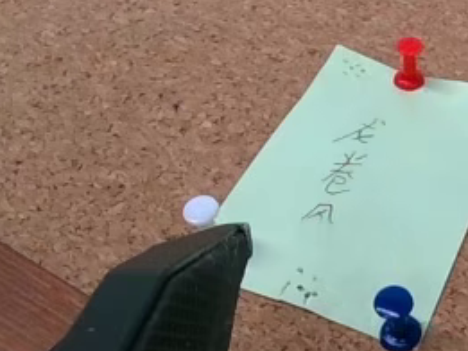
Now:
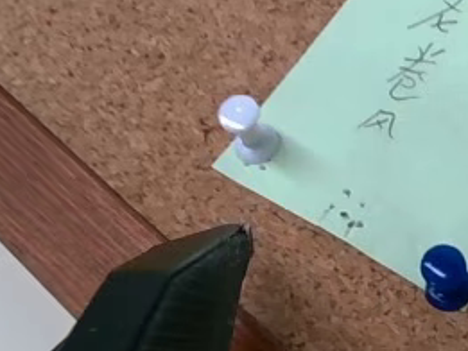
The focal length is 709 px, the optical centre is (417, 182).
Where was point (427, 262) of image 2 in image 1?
[379, 306]
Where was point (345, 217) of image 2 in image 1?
[301, 290]
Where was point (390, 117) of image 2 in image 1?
[328, 207]
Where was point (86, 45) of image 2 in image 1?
[52, 185]
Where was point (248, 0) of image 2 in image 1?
[194, 136]
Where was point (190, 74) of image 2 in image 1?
[149, 196]
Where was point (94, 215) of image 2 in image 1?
[71, 316]
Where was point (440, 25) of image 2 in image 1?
[360, 138]
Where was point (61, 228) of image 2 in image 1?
[41, 330]
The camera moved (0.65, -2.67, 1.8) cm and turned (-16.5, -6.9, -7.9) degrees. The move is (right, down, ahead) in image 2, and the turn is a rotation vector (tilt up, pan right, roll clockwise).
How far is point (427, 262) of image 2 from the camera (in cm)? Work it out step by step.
Same point in image 1: (379, 306)
Lens distortion: small
Without the rotation = (379, 306) rotated by (16.5, 6.9, 7.9) degrees = (462, 100)
Shift in y = 100 - 262 = -162 px
Pixels from centre = 100 - 182 = -82 px
Depth = (focal length * move down - pixels from centre * move ahead) / shift = (709 * (-2.67) - (-82) * 1.8) / (-162) = (-1893.03 - (-147.6)) / (-162) = -1745.43 / (-162) = 10.8 cm
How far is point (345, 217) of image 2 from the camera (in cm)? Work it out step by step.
Same point in image 1: (301, 290)
Lens distortion: small
Without the rotation = (301, 290) rotated by (16.5, 6.9, 7.9) degrees = (388, 74)
Shift in y = 74 - 217 = -143 px
Pixels from centre = 74 - 182 = -108 px
Depth = (focal length * move down - pixels from centre * move ahead) / shift = (709 * (-2.67) - (-108) * 1.8) / (-143) = (-1893.03 - (-194.4)) / (-143) = -1698.63 / (-143) = 11.9 cm
